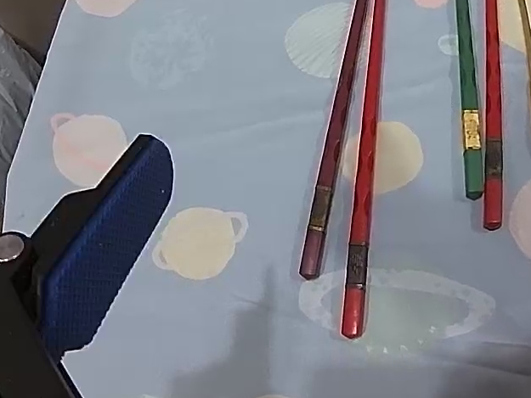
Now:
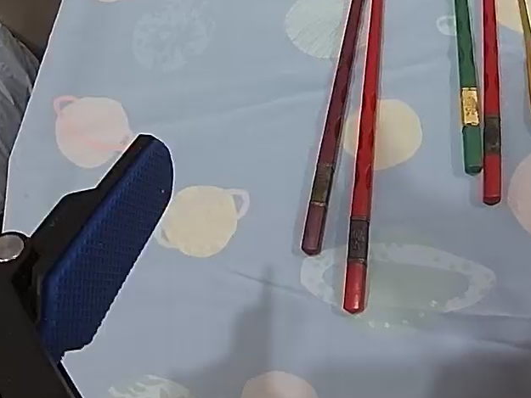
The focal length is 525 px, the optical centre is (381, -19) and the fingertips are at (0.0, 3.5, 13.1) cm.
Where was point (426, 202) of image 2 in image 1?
[426, 227]
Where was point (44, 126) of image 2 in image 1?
[41, 144]
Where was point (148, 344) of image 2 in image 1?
[144, 364]
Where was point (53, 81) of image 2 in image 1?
[50, 97]
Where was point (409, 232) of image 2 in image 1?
[409, 258]
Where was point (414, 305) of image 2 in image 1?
[412, 331]
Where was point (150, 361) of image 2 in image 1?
[147, 382]
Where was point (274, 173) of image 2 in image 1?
[271, 196]
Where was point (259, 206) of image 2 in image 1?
[257, 230]
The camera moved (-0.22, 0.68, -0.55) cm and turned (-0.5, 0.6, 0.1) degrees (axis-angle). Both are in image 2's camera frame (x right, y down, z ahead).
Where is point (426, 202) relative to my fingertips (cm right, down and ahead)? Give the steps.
In image 1: (426, 227)
Lens distortion: too large to triangulate
Depth ≈ 20.2 cm
Right of the camera ≈ 1.9 cm
Down from the camera ≈ 9.1 cm
Offset = (right, down, depth) − fingertips = (1.9, 9.1, 20.2) − (0.0, 3.5, 13.1) = (1.9, 5.6, 7.1) cm
Between the fingers? no
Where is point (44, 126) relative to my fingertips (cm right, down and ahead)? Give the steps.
In image 1: (41, 144)
Lens distortion: too large to triangulate
Depth ≈ 22.8 cm
Right of the camera ≈ -17.8 cm
Down from the camera ≈ 7.7 cm
Offset = (right, down, depth) − fingertips = (-17.8, 7.7, 22.8) − (0.0, 3.5, 13.1) = (-17.8, 4.2, 9.7) cm
Between the fingers? no
